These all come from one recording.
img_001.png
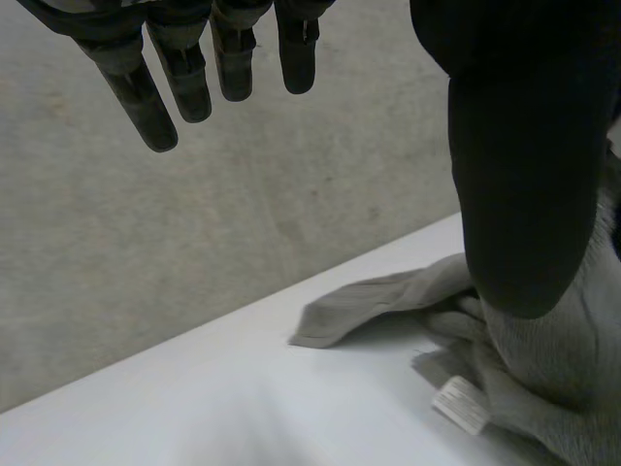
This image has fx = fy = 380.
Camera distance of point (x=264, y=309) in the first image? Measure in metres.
0.653 m, roughly.
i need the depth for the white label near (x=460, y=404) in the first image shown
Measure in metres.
0.311 m from the camera.
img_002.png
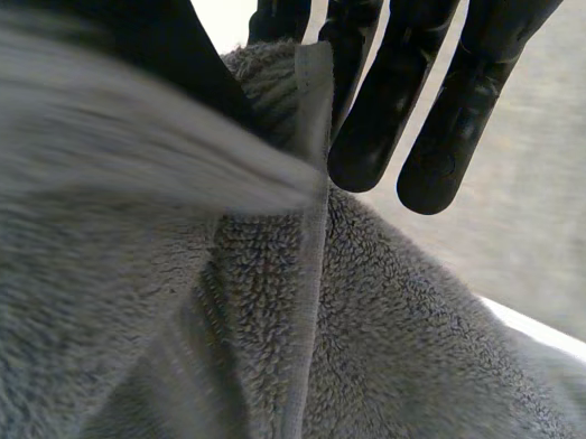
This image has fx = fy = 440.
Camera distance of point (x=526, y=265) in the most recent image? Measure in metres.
Point (x=526, y=265) in the most recent image sits about 0.593 m away.
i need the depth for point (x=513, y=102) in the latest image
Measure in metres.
About 0.592 m.
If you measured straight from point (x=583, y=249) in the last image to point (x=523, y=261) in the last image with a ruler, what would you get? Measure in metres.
Roughly 0.071 m in a straight line.
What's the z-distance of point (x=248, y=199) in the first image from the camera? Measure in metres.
I'd say 0.674 m.
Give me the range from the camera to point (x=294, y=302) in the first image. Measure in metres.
0.649 m, roughly.
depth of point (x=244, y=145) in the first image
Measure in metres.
It's roughly 0.658 m from the lens.
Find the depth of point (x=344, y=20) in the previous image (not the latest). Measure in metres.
The camera is 0.698 m from point (x=344, y=20) in the previous image (not the latest).
